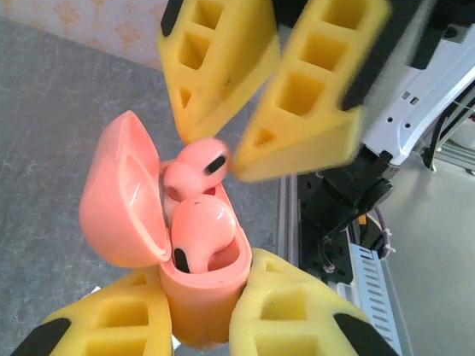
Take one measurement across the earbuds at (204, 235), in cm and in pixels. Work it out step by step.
Actual size ≈ 1.4 cm
Endpoints: (174, 212), (222, 249)
Size in the image = √((222 − 174)² + (249 − 212)²) = 61 px
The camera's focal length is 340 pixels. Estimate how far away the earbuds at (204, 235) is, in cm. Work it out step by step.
Distance from the camera = focal length × actual size ÷ size in the image = 340 × 1.4 ÷ 61 = 7.8 cm
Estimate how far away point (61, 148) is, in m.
0.473
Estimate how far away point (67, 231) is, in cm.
38.0
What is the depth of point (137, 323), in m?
0.070
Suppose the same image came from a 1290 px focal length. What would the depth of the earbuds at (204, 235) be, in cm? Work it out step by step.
Distance from the camera = focal length × actual size ÷ size in the image = 1290 × 1.4 ÷ 61 = 29.6 cm
